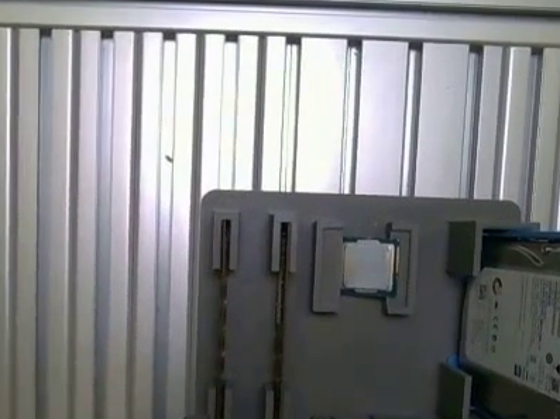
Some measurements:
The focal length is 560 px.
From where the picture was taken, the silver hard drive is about 26.8 cm away.
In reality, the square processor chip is 3.2 cm wide.
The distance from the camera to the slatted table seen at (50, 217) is 36.6 cm.
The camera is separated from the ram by 36.1 cm.
